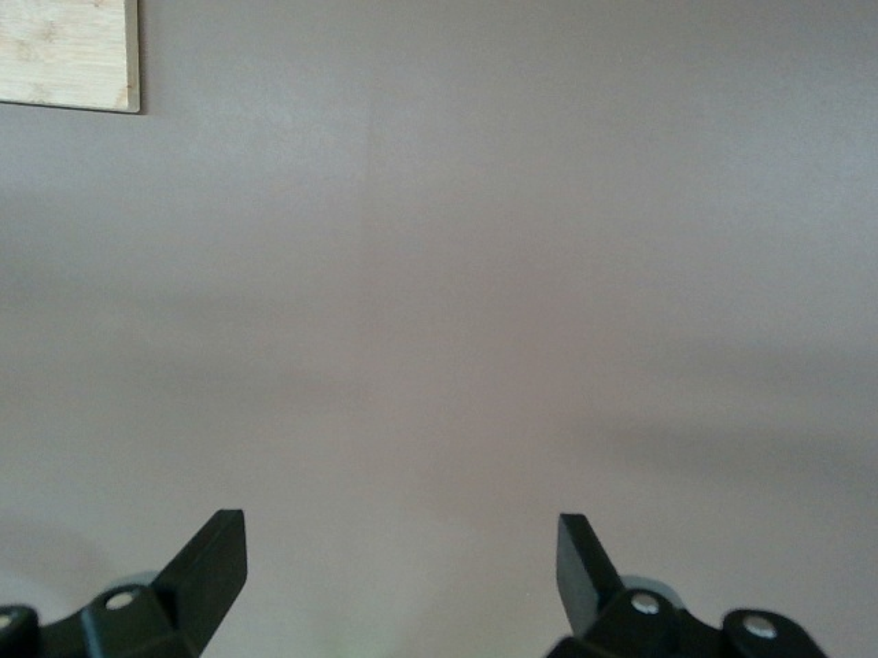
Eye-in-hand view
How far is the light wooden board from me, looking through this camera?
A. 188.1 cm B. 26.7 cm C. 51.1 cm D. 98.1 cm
C
